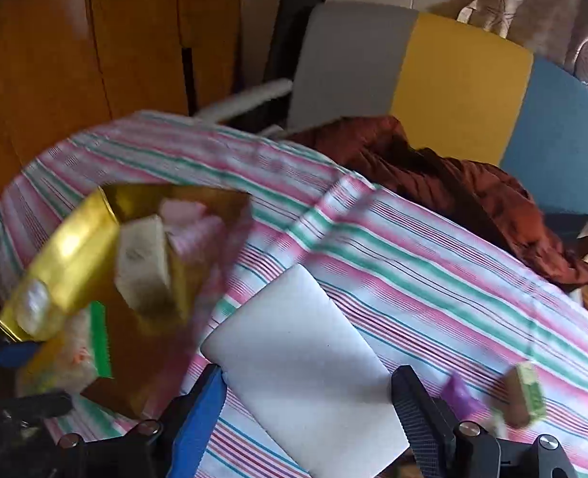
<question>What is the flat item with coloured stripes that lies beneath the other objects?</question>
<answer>It is a striped cloth spread out as a covering.</answer>
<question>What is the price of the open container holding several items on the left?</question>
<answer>The photo cannot show its price.</answer>
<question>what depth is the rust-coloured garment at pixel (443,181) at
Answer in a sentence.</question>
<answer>From where the picture was taken, the rust-coloured garment at pixel (443,181) is about 499 mm away.</answer>
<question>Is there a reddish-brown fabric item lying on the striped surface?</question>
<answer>Yes, there is.</answer>
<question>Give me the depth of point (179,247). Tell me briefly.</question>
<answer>Point (179,247) has a depth from the camera of 321 mm.</answer>
